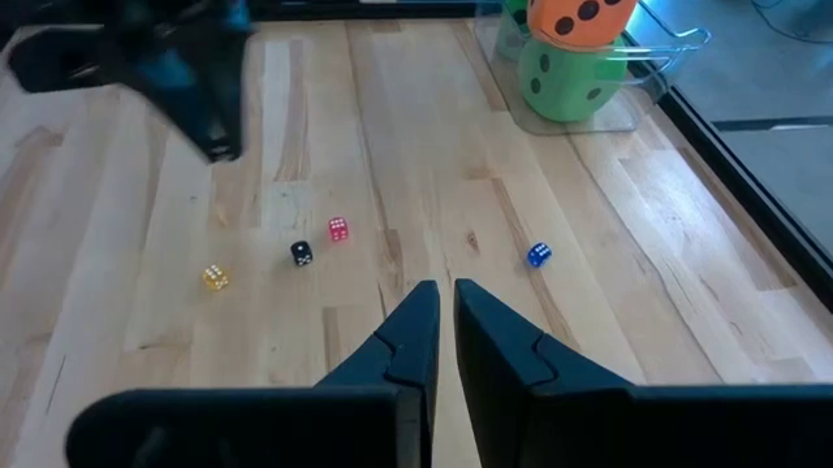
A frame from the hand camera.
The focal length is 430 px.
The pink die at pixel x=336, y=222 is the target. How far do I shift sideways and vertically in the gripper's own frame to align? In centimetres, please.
left: 7.5 cm, down: 5.8 cm
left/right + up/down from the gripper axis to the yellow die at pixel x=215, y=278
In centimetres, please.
left: 15.7 cm, down: 8.5 cm
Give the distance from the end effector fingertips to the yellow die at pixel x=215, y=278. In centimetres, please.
25.6 cm
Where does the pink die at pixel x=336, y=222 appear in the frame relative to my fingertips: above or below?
above
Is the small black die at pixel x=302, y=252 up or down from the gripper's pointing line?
down
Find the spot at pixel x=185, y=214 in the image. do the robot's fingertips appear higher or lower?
lower
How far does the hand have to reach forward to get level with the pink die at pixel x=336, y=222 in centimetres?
23.1 cm
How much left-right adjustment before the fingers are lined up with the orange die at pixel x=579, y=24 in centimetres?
right: 13.3 cm
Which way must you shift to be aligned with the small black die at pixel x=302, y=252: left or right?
left
